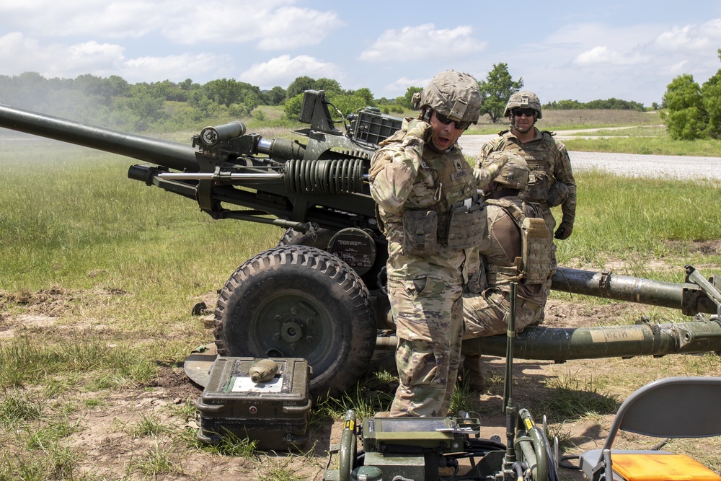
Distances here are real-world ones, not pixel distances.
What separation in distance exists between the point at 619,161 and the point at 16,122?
1886cm

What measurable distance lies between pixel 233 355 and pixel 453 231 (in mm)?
1704

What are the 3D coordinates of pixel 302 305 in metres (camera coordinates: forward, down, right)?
(4.49, 0.41, -0.37)

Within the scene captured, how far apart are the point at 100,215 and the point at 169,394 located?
689 centimetres

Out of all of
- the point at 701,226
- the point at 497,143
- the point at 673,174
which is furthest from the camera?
the point at 673,174

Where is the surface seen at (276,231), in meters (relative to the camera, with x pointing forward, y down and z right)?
(9.87, -0.13, -1.17)

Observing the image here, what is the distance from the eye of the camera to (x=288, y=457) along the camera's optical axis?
3.90 metres

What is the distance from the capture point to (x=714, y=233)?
8.74 m

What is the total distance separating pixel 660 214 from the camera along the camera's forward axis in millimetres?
9391

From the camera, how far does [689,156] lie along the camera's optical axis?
2281cm

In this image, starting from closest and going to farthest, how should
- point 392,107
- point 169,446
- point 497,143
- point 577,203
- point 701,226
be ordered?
1. point 169,446
2. point 497,143
3. point 701,226
4. point 577,203
5. point 392,107

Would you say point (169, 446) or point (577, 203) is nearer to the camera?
point (169, 446)

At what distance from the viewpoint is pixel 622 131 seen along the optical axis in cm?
4084

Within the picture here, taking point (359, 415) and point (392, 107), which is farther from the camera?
point (392, 107)

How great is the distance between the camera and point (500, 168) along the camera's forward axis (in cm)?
452

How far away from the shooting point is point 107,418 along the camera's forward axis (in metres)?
4.33

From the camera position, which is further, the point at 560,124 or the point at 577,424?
the point at 560,124

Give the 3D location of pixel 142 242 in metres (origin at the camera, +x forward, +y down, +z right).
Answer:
(9.60, 0.03, -2.96)

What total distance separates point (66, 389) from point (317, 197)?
2108mm

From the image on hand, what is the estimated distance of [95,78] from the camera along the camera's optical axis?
28594 mm

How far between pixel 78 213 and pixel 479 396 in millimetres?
8114

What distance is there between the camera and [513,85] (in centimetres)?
5275

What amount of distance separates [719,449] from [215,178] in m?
3.58
